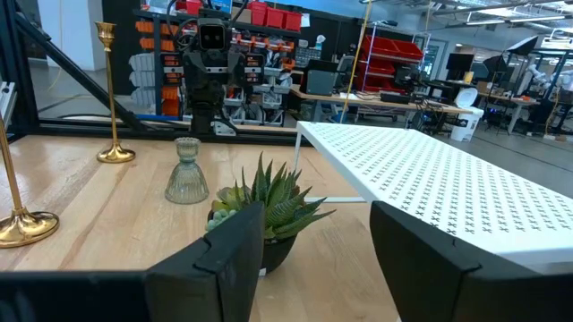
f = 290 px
[request] Guess how far the spot at pixel (465, 21) is from the lens.
[reply] 4.618 metres
[request] closest to cam between the spot at pixel (229, 97) and the spot at pixel (327, 245)?
[reply] The spot at pixel (327, 245)
[request] I'd like to know which is nearer the camera: the spot at pixel (291, 184) or the spot at pixel (378, 147).
[reply] The spot at pixel (291, 184)
